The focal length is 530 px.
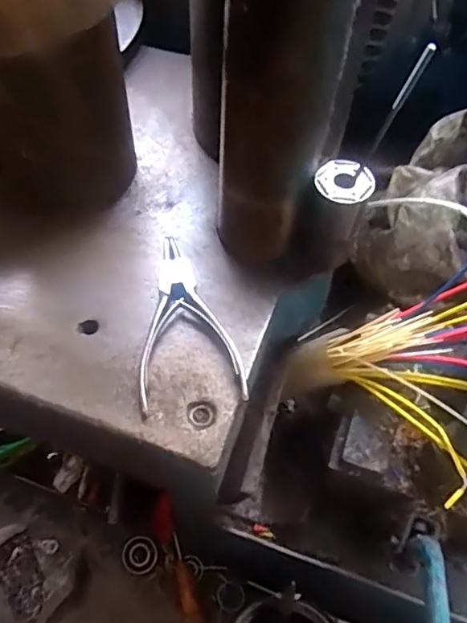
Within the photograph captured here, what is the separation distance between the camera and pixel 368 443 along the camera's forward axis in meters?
0.427

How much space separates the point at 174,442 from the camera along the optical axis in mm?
333

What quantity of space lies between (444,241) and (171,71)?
1.007ft

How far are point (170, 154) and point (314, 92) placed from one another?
0.641 feet

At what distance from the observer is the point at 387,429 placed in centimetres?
43.3

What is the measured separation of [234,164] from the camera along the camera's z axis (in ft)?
1.156

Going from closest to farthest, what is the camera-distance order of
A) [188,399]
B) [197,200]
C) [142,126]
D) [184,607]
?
[188,399], [197,200], [142,126], [184,607]

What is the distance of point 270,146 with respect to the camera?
328 mm

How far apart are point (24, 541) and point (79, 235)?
0.476 m

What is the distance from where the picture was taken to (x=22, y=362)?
1.171 ft

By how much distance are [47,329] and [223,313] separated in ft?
0.417

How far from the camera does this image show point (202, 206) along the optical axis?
1.428 ft

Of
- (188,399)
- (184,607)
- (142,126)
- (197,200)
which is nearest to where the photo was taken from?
(188,399)

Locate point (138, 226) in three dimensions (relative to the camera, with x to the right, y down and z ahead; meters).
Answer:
(-0.077, -0.068, 0.426)

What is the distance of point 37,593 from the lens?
2.058 ft

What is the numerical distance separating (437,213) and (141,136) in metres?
0.275

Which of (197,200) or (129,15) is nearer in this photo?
(197,200)

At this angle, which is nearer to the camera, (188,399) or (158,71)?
(188,399)

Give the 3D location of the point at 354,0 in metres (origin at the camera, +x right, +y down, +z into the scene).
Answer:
(0.056, -0.145, 0.262)

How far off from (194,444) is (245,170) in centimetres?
17.8

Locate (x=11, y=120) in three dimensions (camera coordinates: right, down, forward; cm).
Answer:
(-14.9, -12.7, 35.0)

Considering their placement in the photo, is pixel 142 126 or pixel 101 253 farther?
pixel 142 126

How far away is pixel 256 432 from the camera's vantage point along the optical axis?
1.415ft
